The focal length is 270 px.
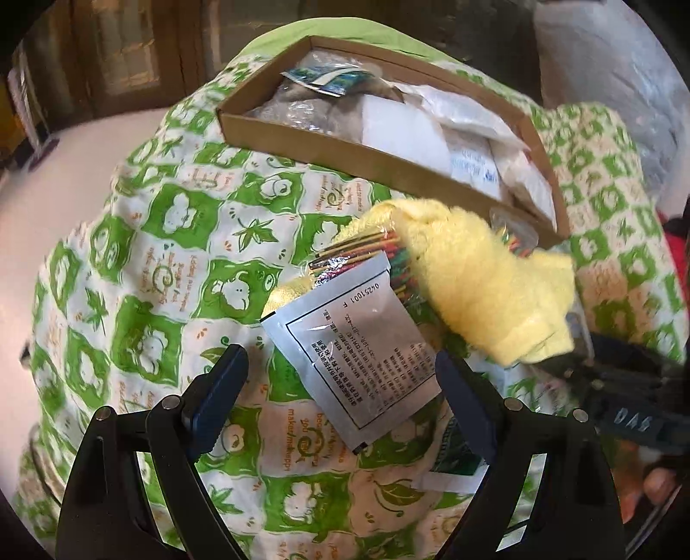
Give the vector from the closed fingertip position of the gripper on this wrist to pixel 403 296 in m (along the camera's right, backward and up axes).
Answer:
(0.031, -0.002, 0.027)

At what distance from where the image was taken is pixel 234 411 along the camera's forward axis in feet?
0.356

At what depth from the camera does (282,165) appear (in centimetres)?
17.5

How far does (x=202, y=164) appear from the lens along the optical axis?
0.160m

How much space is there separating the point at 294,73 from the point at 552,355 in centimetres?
28.8

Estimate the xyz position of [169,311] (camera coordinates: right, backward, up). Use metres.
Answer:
(-0.091, -0.119, -0.016)

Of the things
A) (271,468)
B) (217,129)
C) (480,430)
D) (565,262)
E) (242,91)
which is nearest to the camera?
(480,430)

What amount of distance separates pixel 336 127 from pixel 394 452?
0.694 feet

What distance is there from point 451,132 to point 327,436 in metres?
0.253

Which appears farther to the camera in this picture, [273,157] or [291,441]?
[273,157]

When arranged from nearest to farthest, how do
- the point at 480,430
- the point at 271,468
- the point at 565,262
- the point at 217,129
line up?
the point at 480,430
the point at 271,468
the point at 565,262
the point at 217,129

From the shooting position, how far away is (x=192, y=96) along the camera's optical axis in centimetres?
19.2

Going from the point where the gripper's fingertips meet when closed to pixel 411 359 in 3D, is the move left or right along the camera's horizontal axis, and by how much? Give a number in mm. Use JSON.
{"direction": "right", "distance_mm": 34}

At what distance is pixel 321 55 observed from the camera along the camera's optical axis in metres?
0.217

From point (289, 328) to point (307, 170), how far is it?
0.116 meters

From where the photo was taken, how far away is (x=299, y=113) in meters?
0.170

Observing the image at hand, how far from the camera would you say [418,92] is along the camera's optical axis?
20.6 centimetres

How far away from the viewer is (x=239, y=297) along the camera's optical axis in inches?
5.11

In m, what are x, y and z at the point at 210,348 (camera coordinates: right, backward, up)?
(-0.063, -0.114, -0.032)

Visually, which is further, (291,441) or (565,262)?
(565,262)

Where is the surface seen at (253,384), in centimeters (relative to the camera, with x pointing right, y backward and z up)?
(-4.3, -11.7, -5.0)

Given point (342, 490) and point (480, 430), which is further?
point (342, 490)

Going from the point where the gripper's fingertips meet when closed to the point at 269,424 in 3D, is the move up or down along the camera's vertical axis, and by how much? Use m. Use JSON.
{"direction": "down", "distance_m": 0.033}

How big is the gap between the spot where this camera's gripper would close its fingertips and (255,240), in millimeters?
77

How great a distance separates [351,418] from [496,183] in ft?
0.704

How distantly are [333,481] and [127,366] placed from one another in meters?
0.117

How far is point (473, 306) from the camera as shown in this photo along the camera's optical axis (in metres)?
0.121
